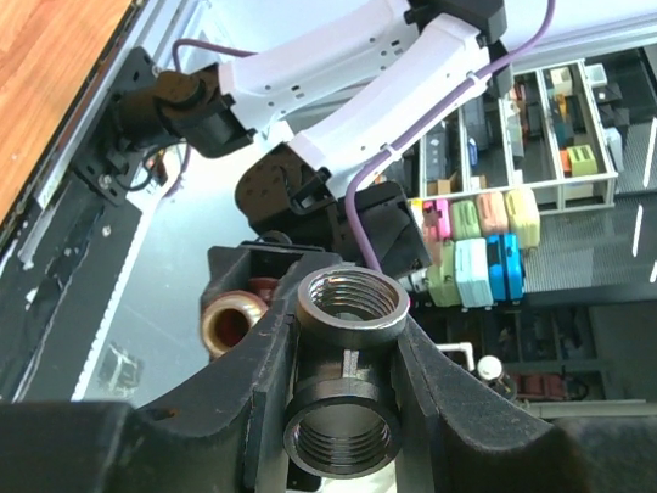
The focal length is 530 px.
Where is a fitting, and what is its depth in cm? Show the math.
Pixel: (352, 302)
Edges: (340, 478), (351, 265)
Size in the image = sqrt((351 - 340)**2 + (478 - 265)**2) = 213 px
Real size ~ 5.0 cm
Depth = focal length * real size / size in the image = 530 * 5.0 / 213 = 12.4 cm
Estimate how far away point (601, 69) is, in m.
4.63
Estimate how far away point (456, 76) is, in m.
0.44
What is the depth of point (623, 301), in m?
3.99
